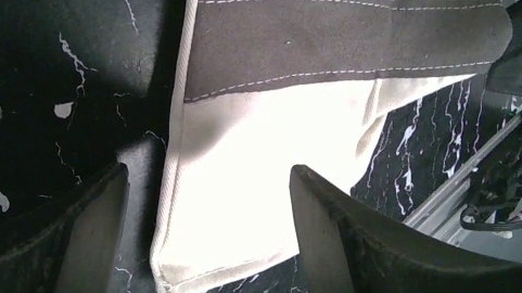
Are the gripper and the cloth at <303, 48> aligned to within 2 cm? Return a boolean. false
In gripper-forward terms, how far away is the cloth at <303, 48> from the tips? 5.6 cm
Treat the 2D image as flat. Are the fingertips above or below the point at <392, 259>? above
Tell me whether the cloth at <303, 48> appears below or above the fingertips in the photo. above
